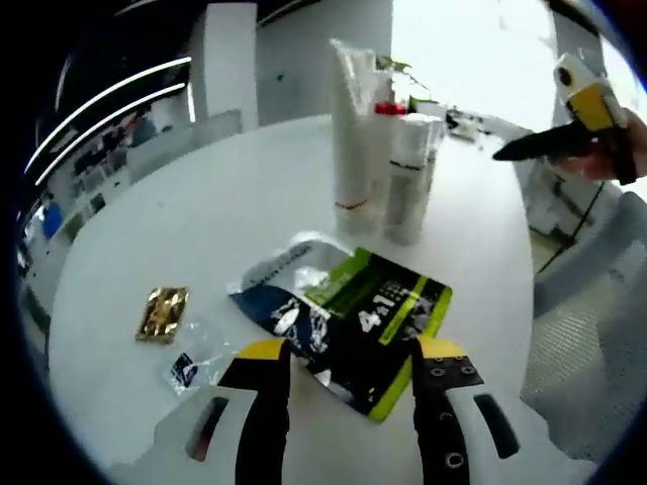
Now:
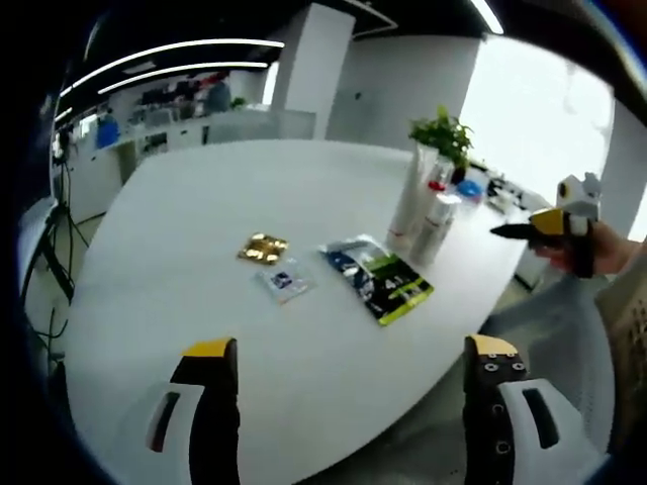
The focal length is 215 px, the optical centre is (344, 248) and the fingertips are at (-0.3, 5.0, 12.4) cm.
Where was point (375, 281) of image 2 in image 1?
[335, 325]
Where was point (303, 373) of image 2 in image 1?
out of view
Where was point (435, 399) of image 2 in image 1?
out of view
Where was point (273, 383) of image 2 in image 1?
out of view
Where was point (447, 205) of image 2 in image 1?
[423, 128]
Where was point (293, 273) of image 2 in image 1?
[197, 352]
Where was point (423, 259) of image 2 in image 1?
[407, 231]
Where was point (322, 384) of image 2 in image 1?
out of view
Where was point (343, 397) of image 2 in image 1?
out of view
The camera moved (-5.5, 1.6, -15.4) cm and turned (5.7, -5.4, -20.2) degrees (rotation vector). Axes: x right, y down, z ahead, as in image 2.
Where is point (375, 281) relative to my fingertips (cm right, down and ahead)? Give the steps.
Same point in image 1: (335, 325)
Lens distortion: small
Without the rotation = (335, 325) rotated by (-5.7, 5.4, 20.2) degrees = (324, 344)
Disparity in y = 344 − 281 = 63 px
Pixels from centre = 344 − 248 = 96 px
Depth = (focal length × move down − pixels from centre × move ahead) / disparity = (215 × 1.6 − 96 × (-15.4)) / 63 = (344 − (-1478.4)) / 63 = 1822.4 / 63 = 28.9 cm
Right of the camera = (x − centre x) × depth / focal length = (375 − 344) × 28.9 / 215 = 4.2 cm
Down from the camera = (y − centre y) × depth / focal length = (281 − 248) × 28.9 / 215 = 4.4 cm
From the fingertips = (right, down, depth) − fingertips = (4.2, 4.4, 28.9) − (-0.3, 5.0, 12.4) = (4.5, -0.6, 16.5) cm
Between the fingers? no
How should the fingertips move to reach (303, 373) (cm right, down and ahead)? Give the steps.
Same point in image 1: out of view, so can't triangulate
Depth by eye ≈ 17.8 cm
Right of the camera ≈ -3.9 cm
Down from the camera ≈ 11.9 cm
From the fingertips = (right, down, depth) − fingertips = (-3.9, 11.9, 17.8) − (-0.3, 5.0, 12.4) = (-3.6, 6.9, 5.4) cm
Between the fingers? no
